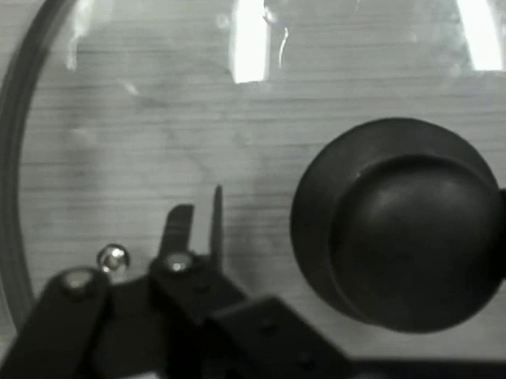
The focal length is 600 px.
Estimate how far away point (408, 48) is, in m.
0.201
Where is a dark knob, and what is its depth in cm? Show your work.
Pixel: (398, 202)
Endpoints: (397, 118), (397, 329)
Size in pixels = 329 - 118 = 211 px
Actual size: about 5.7 cm
Depth = focal length * actual size / size in pixels = 600 * 5.7 / 211 = 16.2 cm
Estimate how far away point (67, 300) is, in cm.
10.7
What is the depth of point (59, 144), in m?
0.204
